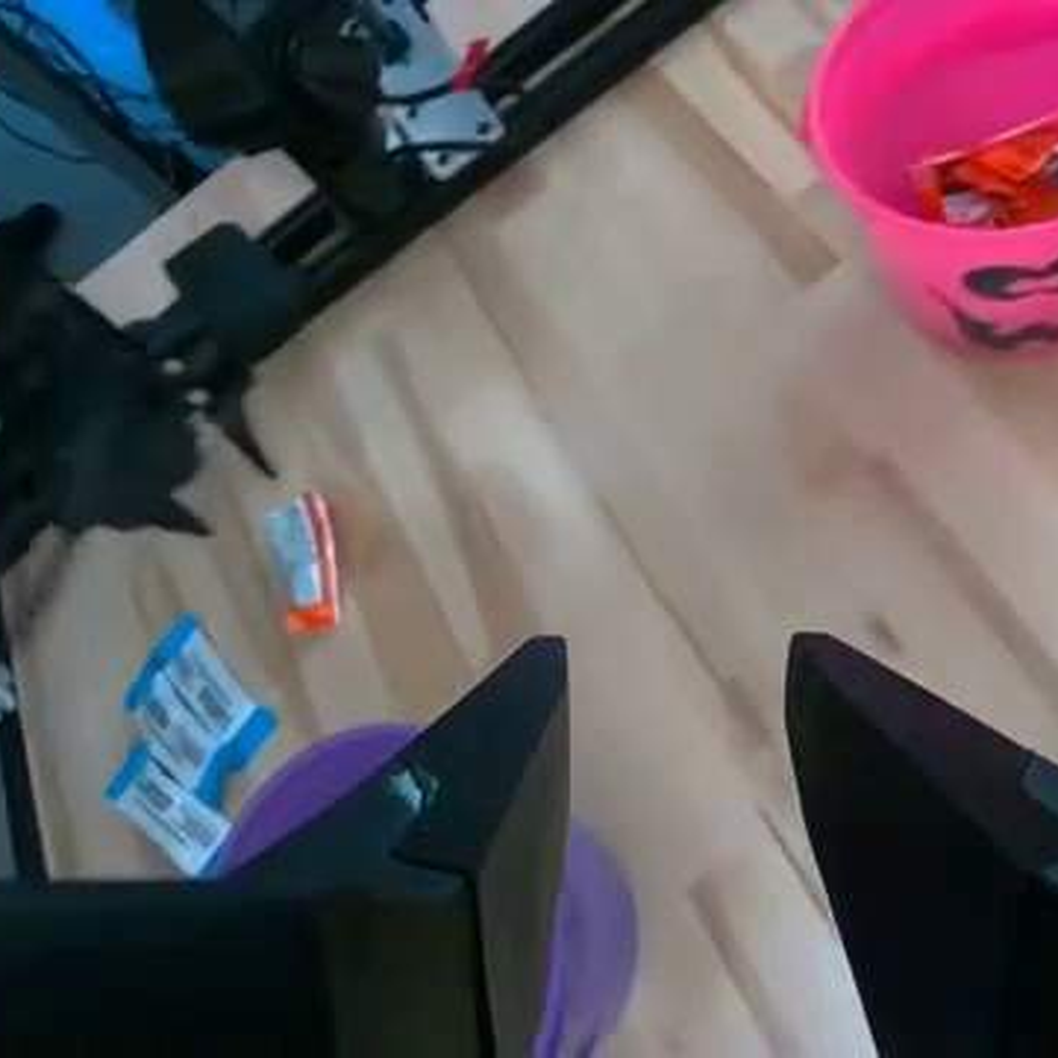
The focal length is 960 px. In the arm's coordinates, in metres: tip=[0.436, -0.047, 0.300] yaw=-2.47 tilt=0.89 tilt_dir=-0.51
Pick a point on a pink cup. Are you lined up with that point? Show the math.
Pink cup: at (947, 72)
Where the gripper would land if it went straight down: (982, 893)
Offset right in the picture ≈ 0.043 m (measured parallel to the ground, though from here the point appears left of the landing spot)
Offset up in the picture ≈ 0.325 m
Picture right, in the arm's axes = (cos(yaw), sin(yaw)) = (cos(-2.47), sin(-2.47)) = (-0.783, -0.622)
Picture up, in the arm's axes = (-sin(yaw), cos(yaw)) = (0.622, -0.783)
Move = offset right · picture right + offset up · picture up = 0.043 · (-0.783, -0.622) + 0.325 · (0.622, -0.783) = (0.168, -0.281) m
New position = tip + move = (0.436, -0.047) + (0.168, -0.281) = (0.604, -0.328) m
Length of the move = √(0.168² + (-0.281)²) = 0.327 m
Lined up (within 0.02 m)? 0.327 ≥ 0.02, so no
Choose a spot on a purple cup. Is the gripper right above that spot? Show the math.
Purple cup: at (595, 927)
Where the gripper would land if it went straight down: (982, 893)
Offset right in the picture ≈ -0.120 m
Offset up in the picture ≈ -0.013 m
Picture right, in the arm's axes = (cos(yaw), sin(yaw)) = (cos(-2.47), sin(-2.47)) = (-0.783, -0.622)
Picture up, in the arm's axes = (-sin(yaw), cos(yaw)) = (0.622, -0.783)
Move = offset right · picture right + offset up · picture up = -0.120 · (-0.783, -0.622) + (-0.013) · (0.622, -0.783) = (0.086, 0.085) m
New position = tip + move = (0.436, -0.047) + (0.086, 0.085) = (0.522, 0.038) m
Length of the move = √(0.086² + 0.085²) = 0.121 m
Lined up (within 0.02 m)? 0.121 ≥ 0.02, so no
